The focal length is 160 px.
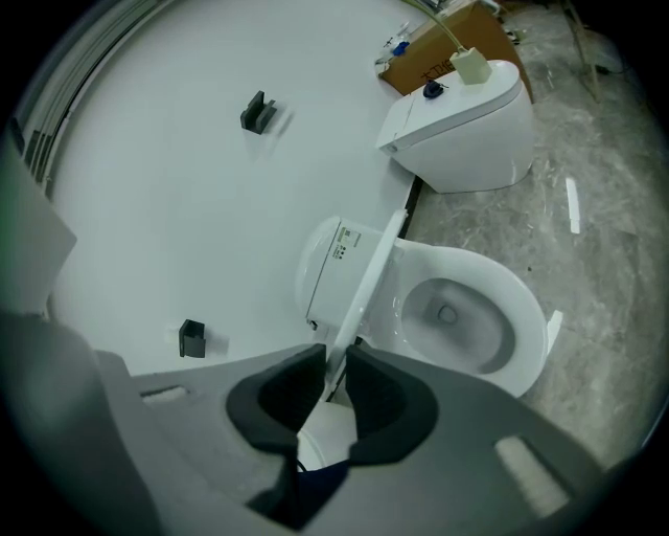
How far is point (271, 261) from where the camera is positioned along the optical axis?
2.432ft

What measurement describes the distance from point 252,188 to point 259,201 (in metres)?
0.068

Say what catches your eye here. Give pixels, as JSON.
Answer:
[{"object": "open bowl", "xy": [461, 314]}, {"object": "lid", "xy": [366, 287]}]

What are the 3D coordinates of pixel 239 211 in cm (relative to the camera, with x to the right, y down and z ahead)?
(-43.2, -25.1, 63.3)

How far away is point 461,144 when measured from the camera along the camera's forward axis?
0.421m

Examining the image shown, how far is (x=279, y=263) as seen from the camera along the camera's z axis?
29.90 inches

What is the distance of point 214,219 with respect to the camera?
23.48 inches

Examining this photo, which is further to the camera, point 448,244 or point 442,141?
point 448,244

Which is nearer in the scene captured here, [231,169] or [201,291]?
[231,169]

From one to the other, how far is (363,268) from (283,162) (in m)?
0.613

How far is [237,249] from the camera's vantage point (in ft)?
2.194

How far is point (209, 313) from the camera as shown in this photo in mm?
670

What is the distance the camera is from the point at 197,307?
63.8 cm

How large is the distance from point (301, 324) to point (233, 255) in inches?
20.61

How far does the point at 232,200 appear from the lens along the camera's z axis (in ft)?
1.995

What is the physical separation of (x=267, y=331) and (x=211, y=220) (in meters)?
0.637

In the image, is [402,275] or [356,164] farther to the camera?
[356,164]

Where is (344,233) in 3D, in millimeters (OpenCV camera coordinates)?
(31, -110, 515)
